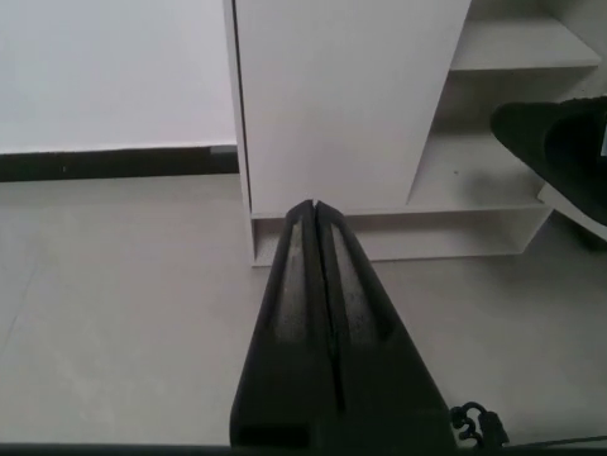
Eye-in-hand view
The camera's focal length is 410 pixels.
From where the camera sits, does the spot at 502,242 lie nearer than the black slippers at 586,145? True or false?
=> False.
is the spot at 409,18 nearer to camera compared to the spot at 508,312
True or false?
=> True.
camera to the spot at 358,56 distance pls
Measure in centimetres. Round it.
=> 44cm.
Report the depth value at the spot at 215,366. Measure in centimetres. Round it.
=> 59cm.
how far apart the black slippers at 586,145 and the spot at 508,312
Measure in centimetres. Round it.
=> 40cm.
